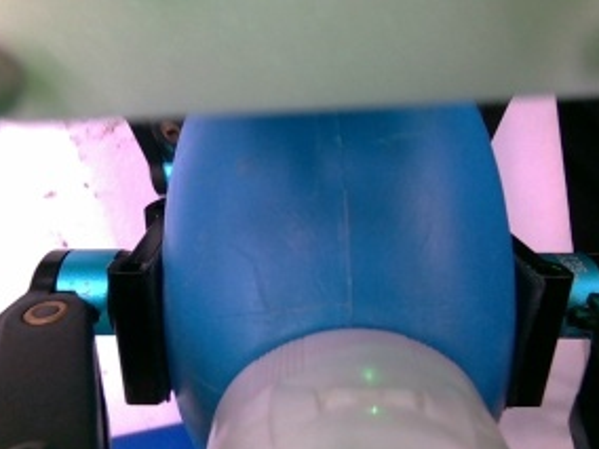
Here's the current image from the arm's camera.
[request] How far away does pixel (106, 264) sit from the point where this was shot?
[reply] 8.4 centimeters.
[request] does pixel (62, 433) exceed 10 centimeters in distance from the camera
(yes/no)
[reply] No.
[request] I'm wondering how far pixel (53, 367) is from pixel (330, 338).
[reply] 3.8 centimeters.
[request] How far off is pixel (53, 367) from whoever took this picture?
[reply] 6.0 centimeters.
